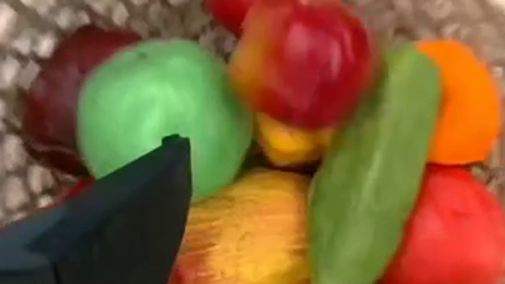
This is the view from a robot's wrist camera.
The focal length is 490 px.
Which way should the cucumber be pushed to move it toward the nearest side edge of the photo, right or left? right
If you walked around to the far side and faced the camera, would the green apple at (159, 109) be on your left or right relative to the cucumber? right
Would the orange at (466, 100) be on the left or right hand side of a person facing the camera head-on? left
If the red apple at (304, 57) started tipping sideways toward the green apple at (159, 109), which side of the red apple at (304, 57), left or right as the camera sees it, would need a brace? left
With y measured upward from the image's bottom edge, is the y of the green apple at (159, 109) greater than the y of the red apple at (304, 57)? no
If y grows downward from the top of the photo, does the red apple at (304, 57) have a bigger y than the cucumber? no
